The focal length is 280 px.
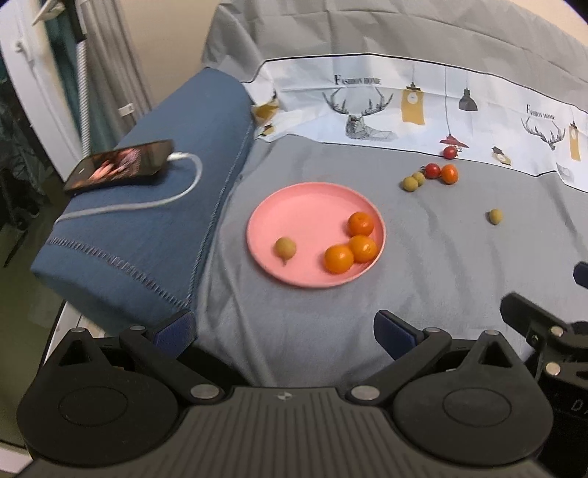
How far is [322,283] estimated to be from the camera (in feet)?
1.104

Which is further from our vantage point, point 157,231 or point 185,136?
point 185,136

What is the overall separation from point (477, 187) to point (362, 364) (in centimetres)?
42.2

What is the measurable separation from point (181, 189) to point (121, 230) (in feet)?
0.293

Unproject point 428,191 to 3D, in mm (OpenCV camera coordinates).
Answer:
(263, -103, 454)

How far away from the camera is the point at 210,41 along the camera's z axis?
55.4 centimetres

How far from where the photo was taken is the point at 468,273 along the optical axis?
13.20 inches

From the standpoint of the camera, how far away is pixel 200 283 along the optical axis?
1.119 feet

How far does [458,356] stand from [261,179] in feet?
1.452

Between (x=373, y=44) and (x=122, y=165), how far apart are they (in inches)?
24.69

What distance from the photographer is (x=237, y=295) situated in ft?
1.072

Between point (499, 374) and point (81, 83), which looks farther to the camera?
point (81, 83)

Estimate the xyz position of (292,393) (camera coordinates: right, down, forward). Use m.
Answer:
(0.001, 0.036, 0.060)

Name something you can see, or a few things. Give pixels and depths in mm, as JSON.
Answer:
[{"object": "pink plate", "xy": [294, 206], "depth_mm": 436}, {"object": "single yellow-green fruit", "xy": [495, 216], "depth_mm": 379}]

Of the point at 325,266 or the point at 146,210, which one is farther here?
the point at 325,266

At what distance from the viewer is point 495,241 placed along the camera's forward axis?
0.362m

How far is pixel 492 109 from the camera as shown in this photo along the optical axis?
0.521 metres

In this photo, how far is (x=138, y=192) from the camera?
0.278 metres
